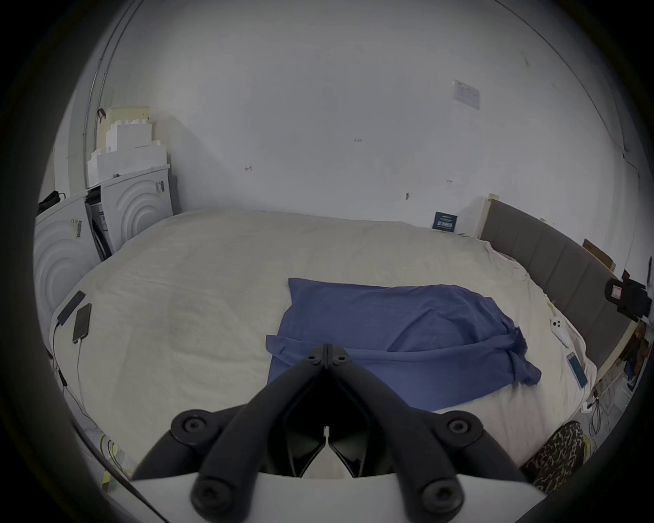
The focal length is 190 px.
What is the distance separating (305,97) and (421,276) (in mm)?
1090

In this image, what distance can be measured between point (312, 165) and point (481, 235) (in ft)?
3.878

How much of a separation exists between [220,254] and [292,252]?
25.0 centimetres

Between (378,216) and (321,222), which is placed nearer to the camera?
(321,222)

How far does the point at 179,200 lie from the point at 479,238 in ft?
7.193

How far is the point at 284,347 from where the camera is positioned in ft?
1.097

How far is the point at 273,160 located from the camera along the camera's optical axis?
101.5cm

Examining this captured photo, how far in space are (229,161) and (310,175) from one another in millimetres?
543

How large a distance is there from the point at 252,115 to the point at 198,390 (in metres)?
1.286

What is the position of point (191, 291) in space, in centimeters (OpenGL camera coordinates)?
(-35.6, -7.9, -42.3)

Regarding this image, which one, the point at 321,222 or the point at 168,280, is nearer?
the point at 168,280

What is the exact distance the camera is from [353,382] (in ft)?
0.230

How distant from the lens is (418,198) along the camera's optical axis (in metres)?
1.068

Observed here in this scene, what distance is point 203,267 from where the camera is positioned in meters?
0.520

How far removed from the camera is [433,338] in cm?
36.9

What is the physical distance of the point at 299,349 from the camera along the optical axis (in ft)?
1.088

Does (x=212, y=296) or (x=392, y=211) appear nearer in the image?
(x=212, y=296)

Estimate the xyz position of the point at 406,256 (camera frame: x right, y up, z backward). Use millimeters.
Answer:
(301, 20, -702)

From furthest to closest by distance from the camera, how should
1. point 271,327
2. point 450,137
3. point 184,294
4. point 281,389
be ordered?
point 450,137 → point 184,294 → point 271,327 → point 281,389

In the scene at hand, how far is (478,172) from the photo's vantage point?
3.043 feet

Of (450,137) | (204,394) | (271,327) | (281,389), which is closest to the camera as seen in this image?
(281,389)

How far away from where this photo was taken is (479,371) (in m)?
0.275

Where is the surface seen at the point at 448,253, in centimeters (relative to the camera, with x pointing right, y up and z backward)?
(55.1, 3.8, -77.0)
